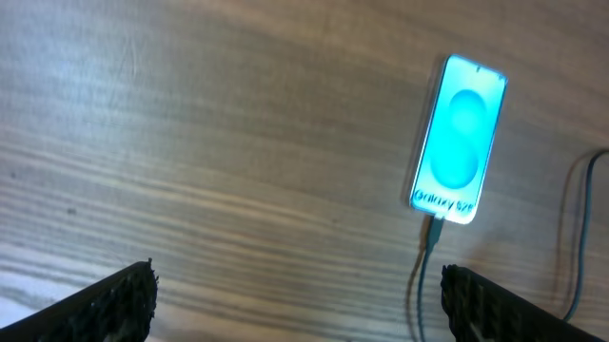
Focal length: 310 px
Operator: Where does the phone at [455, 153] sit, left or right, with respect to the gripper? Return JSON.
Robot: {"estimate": "right"}
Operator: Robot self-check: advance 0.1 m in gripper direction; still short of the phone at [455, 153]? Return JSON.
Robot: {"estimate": true}
